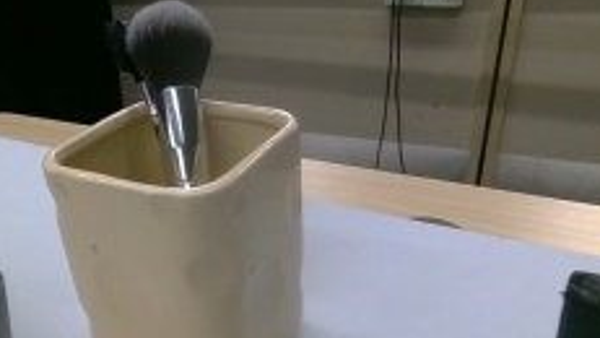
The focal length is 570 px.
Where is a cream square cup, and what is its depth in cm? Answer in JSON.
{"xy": [183, 256], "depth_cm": 19.0}
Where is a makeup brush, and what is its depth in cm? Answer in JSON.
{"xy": [167, 27], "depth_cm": 22.7}
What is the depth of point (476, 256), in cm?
32.1
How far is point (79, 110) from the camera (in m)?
1.397
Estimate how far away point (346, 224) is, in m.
0.360
